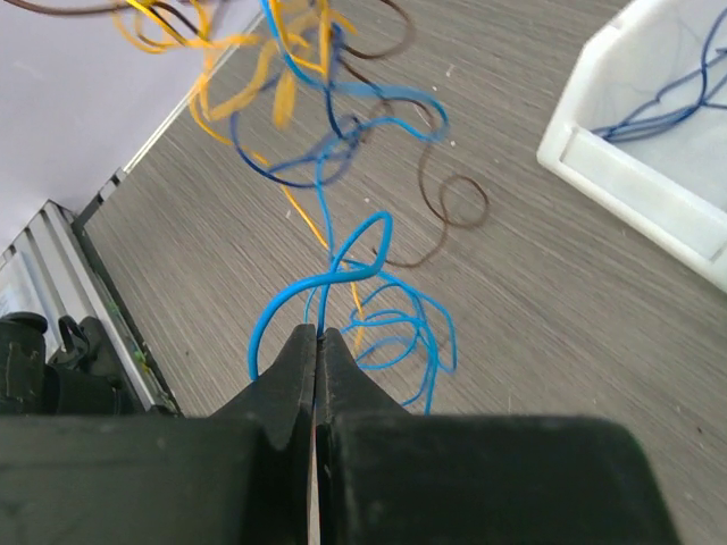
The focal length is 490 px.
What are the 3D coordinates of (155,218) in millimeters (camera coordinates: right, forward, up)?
(-208, 474, 54)

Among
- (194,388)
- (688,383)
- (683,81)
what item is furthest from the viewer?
(194,388)

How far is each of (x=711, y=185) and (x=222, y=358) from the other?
0.332m

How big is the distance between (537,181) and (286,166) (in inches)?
8.09

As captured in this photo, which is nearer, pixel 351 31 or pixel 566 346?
pixel 566 346

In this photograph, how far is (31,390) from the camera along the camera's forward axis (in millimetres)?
300

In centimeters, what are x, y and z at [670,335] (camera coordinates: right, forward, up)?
(15.6, 26.1, -3.2)

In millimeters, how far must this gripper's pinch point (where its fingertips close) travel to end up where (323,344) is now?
23

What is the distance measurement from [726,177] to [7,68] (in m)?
0.609

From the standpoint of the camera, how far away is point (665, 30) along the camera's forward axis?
261 mm

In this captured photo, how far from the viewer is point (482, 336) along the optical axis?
300 mm

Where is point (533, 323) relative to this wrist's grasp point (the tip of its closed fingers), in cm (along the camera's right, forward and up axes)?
(11.2, 14.2, -0.9)

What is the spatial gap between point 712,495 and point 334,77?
0.388 meters

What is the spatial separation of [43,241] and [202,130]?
0.788 ft

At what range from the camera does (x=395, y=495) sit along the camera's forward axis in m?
0.031

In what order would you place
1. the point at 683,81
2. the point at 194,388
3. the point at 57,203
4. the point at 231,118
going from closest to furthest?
1. the point at 683,81
2. the point at 194,388
3. the point at 231,118
4. the point at 57,203

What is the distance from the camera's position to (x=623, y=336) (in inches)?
10.60

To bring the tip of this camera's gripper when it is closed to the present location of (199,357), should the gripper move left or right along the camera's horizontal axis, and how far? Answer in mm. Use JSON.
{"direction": "left", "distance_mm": 117}

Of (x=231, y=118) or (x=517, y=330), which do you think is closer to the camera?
(x=517, y=330)

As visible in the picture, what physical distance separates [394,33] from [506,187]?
7.47 inches

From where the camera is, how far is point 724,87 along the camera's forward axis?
0.290 m

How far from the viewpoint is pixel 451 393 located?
29.4cm

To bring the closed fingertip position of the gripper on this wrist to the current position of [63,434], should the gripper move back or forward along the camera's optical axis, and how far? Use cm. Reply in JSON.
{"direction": "back", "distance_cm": 11.6}

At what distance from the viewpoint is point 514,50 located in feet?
1.203

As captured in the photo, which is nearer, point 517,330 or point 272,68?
point 517,330

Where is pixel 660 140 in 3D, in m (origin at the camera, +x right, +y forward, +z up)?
(0.170, 0.295, 0.076)

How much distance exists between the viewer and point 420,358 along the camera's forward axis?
1.018ft
